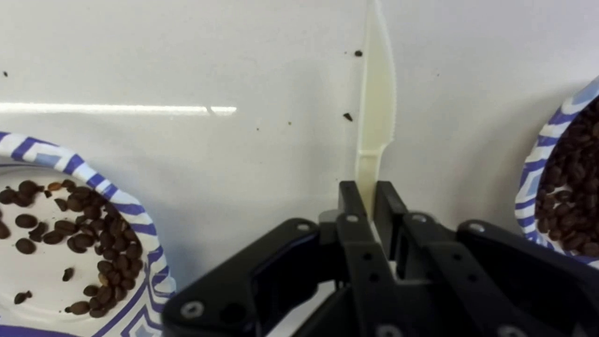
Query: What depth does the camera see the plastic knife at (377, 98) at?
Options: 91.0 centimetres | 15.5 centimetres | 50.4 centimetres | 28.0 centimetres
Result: 15.5 centimetres
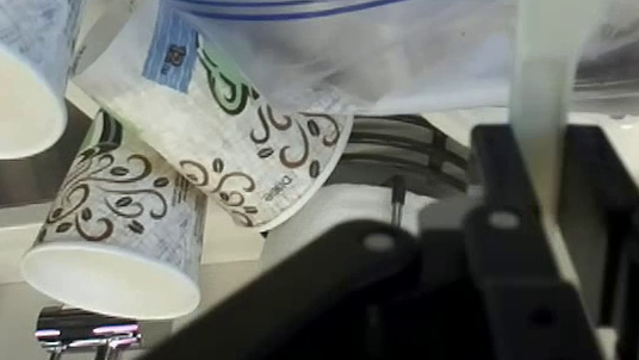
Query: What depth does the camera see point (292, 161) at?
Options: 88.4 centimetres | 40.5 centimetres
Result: 40.5 centimetres
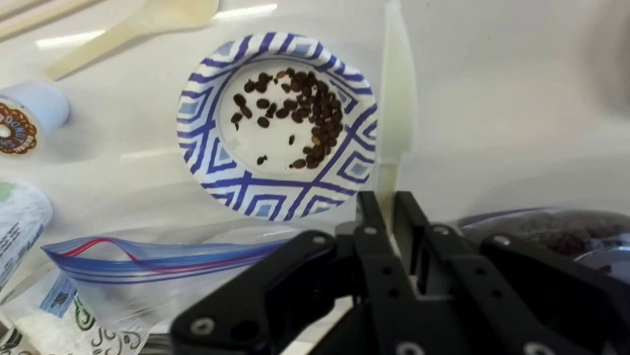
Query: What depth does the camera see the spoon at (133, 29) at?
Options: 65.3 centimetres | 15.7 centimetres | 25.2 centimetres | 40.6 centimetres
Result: 25.2 centimetres
